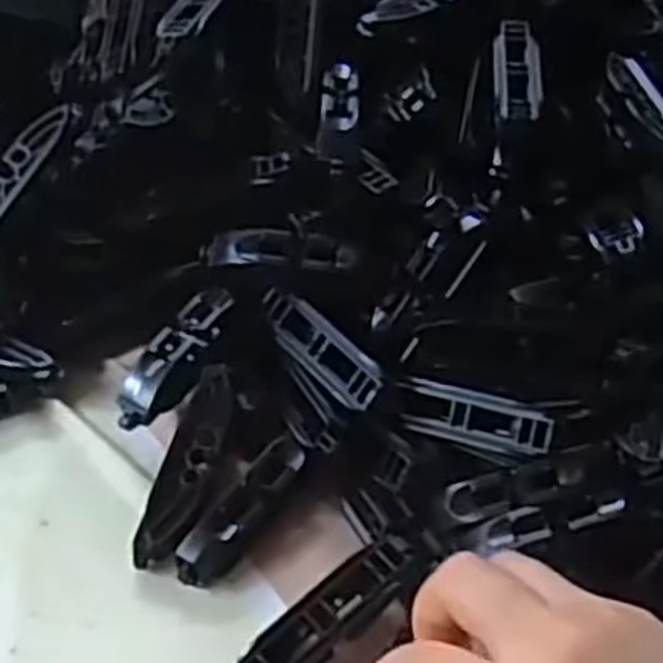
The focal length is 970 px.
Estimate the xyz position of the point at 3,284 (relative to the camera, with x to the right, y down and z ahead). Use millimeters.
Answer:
(-135, -19, 407)

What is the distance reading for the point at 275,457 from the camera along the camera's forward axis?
0.367 meters

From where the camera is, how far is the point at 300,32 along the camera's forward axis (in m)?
0.421

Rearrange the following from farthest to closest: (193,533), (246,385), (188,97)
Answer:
(188,97) → (246,385) → (193,533)

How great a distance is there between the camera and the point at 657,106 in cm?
40.6

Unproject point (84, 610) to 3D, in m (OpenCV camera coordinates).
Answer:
(-0.086, 0.097, 0.338)

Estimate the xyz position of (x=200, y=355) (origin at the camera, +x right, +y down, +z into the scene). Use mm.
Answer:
(-52, 10, 392)

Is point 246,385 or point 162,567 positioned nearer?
point 162,567

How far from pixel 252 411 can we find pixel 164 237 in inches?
3.46

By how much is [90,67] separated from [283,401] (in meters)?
0.164

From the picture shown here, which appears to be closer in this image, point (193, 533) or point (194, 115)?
point (193, 533)

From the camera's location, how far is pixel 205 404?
37.2cm

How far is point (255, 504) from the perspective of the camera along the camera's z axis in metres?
0.356

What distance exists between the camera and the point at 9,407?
39.6 cm

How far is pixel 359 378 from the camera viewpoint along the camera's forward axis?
1.201 ft

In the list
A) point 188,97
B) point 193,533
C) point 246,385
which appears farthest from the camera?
point 188,97

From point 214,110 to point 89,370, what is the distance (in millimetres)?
124

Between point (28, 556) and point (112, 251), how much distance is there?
0.133 metres

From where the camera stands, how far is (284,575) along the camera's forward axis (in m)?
0.356

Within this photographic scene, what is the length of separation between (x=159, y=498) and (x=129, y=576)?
0.029 meters

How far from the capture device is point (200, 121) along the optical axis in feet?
1.407

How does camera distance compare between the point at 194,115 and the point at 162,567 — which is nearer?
the point at 162,567

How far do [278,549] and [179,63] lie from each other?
0.216 metres
